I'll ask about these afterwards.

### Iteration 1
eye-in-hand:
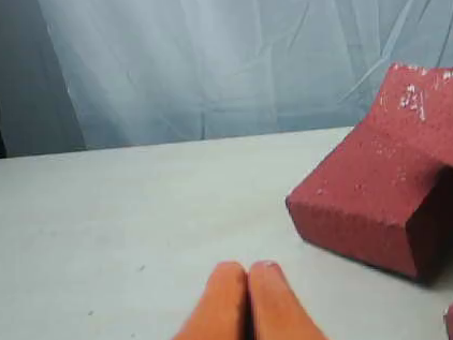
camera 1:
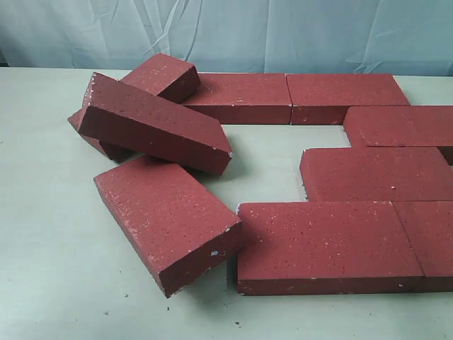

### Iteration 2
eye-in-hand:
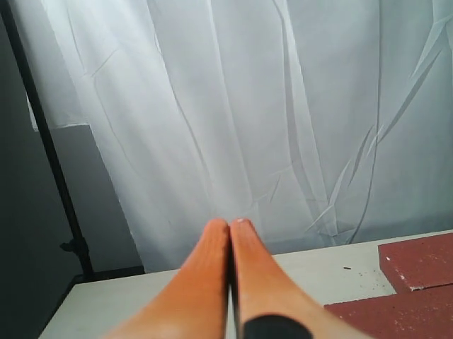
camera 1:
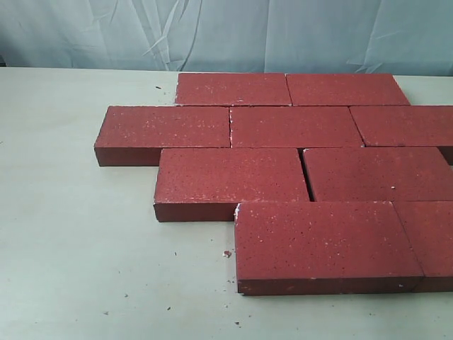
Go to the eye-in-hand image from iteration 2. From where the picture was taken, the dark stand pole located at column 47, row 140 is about 72.2 centimetres away.
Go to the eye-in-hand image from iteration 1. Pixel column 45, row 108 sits 79.1 centimetres from the camera.
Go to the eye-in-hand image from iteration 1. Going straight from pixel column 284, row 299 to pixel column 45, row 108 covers 75.7 centimetres.
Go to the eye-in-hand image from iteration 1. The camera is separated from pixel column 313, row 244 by 46.8 centimetres.
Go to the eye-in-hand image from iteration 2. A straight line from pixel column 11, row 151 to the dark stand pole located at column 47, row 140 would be 12.5 centimetres long.
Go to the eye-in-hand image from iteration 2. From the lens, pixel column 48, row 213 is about 81.8 centimetres away.
